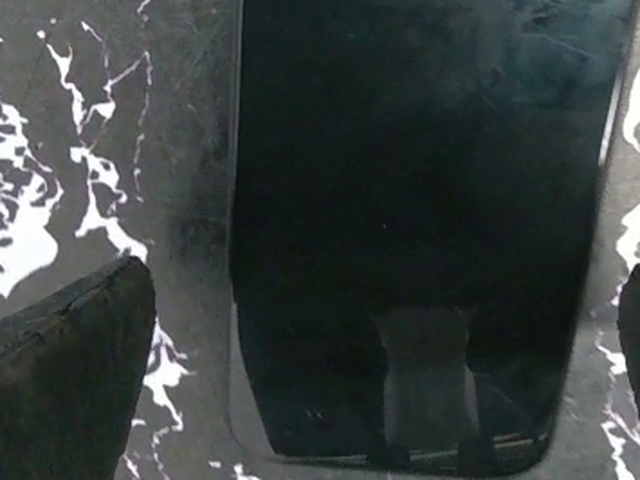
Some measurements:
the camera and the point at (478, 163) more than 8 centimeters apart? yes
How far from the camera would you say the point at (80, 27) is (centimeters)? 14.8 centimeters
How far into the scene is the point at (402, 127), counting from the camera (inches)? 5.7 inches
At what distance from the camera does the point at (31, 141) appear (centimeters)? 15.8 centimeters
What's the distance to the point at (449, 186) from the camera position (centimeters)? 14.9 centimeters
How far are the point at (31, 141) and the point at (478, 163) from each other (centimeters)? 8.7 centimeters
